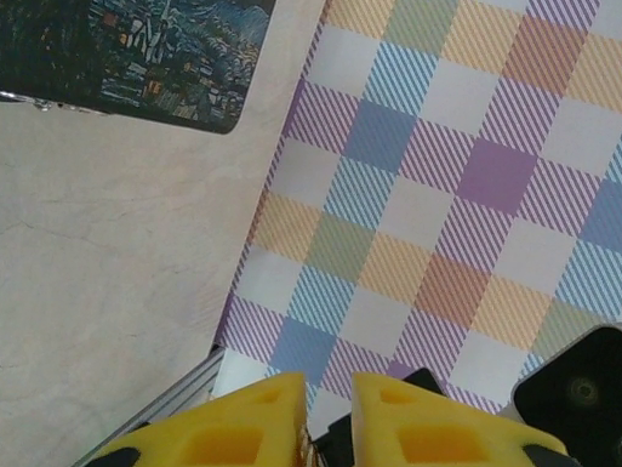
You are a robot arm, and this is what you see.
Operator: please estimate depth for the table at <67, 288>
Robot: 13.3 in
Operator: Now find how far the table at <67, 288> is from the point at <553, 7>.
Robot: 26.5 in
Operator: What's the distance between the point at <496, 248> and the painted mat at <127, 7>?
Robot: 24.1 in
Operator: Of the point at <496, 248> and the painted mat at <127, 7>, which one is farther from the camera?
Robot: the point at <496, 248>
Operator: Does the gap between the lens and the point at <237, 222> exceed 46 in?
Robot: no
Operator: I'm trying to figure out if the point at <553, 7> or the point at <616, 410> is closer to the camera. Which?
Robot: the point at <616, 410>
Operator: Let me know the depth of the point at <142, 273>.
Robot: 17.1 in
